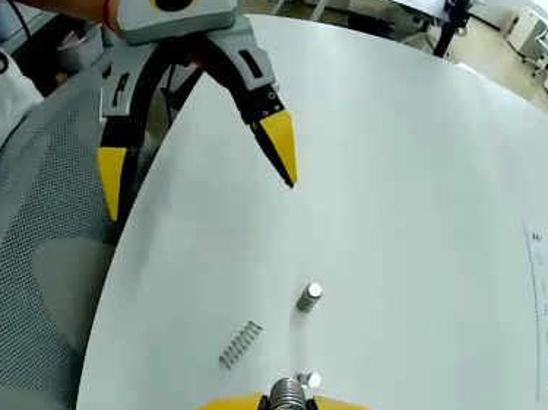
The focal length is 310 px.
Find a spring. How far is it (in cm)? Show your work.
Pixel: (252, 330)
Edges: (224, 364), (256, 324)
Apparent size = √((256 - 224)² + (364 - 324)²) = 51 px
Real size ≈ 5.1 cm
Depth = focal length · real size / apparent size = 310 · 5.1 / 51 = 31.0 cm
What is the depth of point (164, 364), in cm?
27.6
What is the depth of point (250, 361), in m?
0.287
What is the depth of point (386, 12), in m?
2.002
